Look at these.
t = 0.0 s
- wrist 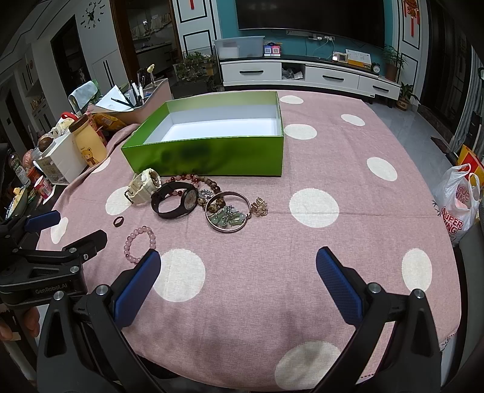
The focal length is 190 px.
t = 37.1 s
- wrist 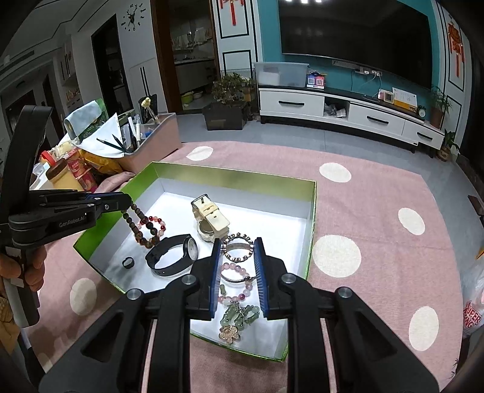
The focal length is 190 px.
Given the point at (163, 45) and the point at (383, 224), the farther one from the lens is the point at (163, 45).
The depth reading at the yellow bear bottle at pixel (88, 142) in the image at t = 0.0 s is 13.6 in.
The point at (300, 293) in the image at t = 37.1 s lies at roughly 2.7 in from the camera.
